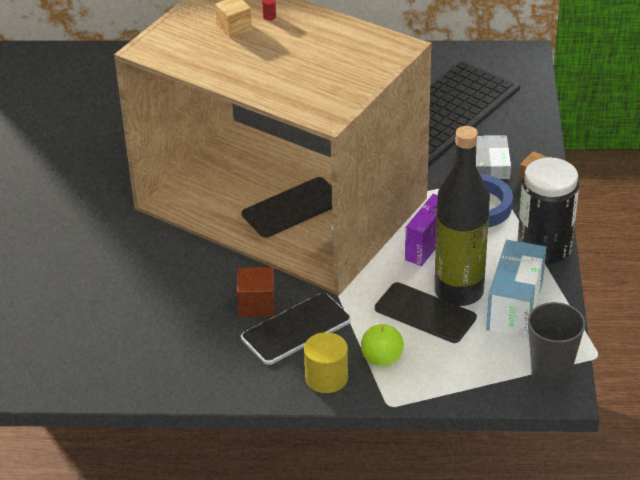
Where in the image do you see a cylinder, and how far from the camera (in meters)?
[326, 362], 2.237 meters

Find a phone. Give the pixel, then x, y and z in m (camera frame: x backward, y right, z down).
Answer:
[295, 328], at (-2.365, -0.036, 0.131)

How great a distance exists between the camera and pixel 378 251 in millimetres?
2499

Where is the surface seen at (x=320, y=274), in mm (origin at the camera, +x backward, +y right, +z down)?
(-2452, 1, 53)

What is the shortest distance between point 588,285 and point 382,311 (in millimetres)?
1492

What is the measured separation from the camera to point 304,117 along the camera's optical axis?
226.2 cm

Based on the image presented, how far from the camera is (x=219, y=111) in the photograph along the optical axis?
269.7cm

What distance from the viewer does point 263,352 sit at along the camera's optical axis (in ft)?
7.64

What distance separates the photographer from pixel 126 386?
229.7 cm

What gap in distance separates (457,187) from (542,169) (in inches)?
7.68

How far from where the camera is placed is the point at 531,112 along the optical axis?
2.76 meters

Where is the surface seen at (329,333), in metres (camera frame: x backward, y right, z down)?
(-2.279, 0.014, 0.134)

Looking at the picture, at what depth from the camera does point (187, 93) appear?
258.9 cm

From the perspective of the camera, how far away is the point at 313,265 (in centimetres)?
246.8

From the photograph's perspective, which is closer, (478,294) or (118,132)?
(478,294)

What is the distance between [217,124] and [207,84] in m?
0.38

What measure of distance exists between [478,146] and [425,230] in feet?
0.90

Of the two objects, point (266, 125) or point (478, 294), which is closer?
point (478, 294)

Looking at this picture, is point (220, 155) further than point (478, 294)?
Yes
